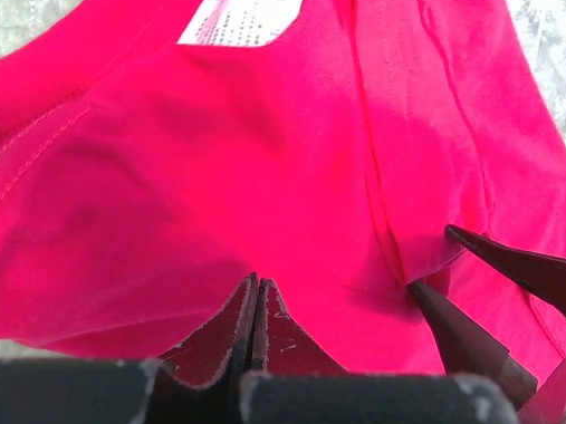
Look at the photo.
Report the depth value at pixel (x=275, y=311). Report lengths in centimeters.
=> It's about 10.8 centimeters away.
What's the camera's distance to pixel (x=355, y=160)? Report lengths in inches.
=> Around 7.4 inches.
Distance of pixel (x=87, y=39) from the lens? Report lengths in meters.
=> It's 0.133 meters away.
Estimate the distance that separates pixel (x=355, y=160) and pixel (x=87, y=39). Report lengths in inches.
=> It comes to 4.3 inches.
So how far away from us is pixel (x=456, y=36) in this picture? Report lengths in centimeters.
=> Roughly 22.6 centimeters.
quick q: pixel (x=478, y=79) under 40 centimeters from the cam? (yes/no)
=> yes
